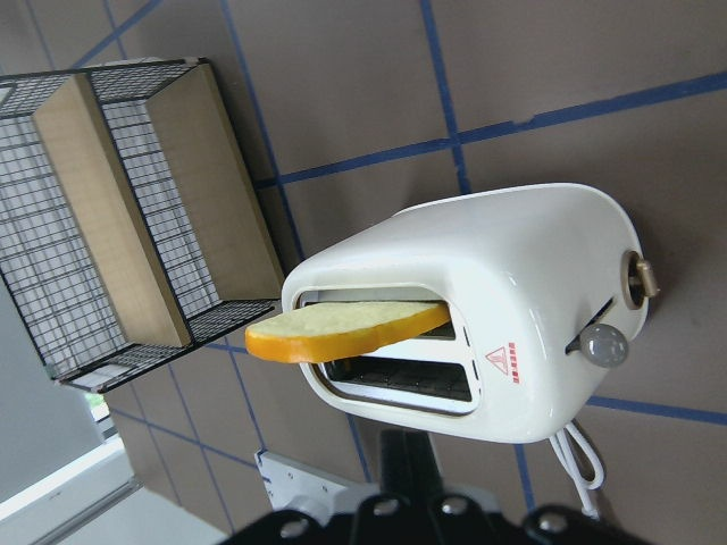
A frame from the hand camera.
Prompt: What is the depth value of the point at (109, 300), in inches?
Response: around 26.1 inches

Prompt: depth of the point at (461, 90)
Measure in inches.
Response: around 16.7 inches

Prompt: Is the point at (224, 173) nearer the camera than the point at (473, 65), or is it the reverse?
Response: the point at (473, 65)

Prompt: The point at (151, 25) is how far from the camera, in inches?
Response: around 25.9 inches

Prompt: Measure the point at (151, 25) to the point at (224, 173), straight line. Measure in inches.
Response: around 8.4 inches

